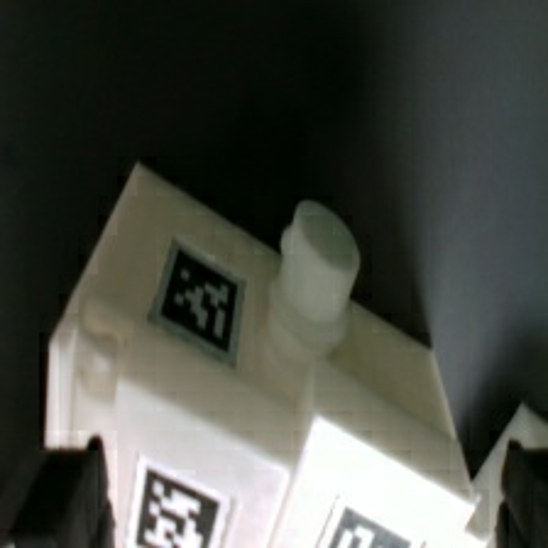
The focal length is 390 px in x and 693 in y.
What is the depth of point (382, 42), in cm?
12.3
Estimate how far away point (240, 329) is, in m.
0.118
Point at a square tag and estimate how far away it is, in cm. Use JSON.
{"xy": [170, 510], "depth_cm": 10.6}
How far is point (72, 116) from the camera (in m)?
0.134
